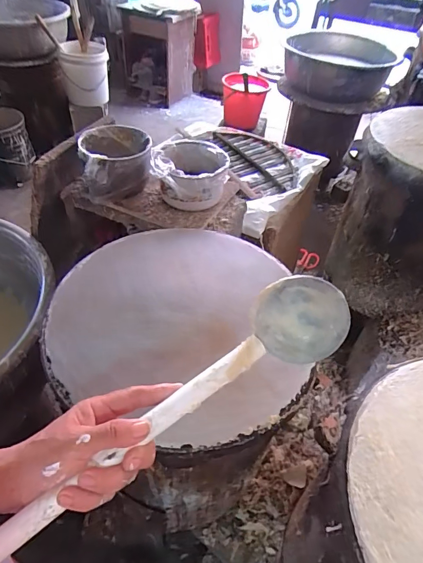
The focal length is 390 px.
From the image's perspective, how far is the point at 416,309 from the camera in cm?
111.5

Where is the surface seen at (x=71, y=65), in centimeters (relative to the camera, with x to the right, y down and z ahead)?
(-70.6, -108.6, 196.9)

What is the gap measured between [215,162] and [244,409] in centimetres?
56.2

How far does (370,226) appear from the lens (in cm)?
101.0

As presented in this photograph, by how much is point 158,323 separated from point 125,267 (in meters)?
0.13

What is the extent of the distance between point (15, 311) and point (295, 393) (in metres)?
0.76

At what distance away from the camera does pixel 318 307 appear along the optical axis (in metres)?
0.39

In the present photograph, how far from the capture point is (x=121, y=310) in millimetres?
562

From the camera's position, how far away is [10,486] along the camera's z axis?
0.29 meters

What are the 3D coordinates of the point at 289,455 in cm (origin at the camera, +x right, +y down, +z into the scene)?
(17.7, 39.6, 89.3)

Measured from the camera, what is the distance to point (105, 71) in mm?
2066

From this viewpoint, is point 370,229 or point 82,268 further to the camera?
point 370,229

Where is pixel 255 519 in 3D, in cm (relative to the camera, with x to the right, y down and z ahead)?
(9.2, 49.8, 81.8)

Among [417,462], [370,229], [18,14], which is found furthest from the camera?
[18,14]

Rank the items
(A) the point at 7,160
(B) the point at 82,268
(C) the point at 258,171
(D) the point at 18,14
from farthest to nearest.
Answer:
(A) the point at 7,160 → (D) the point at 18,14 → (C) the point at 258,171 → (B) the point at 82,268

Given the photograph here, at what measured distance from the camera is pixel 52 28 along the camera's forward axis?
1.82 metres

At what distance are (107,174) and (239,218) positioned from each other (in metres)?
0.29

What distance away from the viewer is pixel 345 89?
72.74 inches

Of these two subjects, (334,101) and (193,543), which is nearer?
(193,543)

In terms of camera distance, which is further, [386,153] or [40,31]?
[40,31]

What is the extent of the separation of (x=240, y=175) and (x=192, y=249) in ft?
2.00

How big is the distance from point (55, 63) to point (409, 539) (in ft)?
7.69

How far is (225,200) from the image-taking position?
0.87m
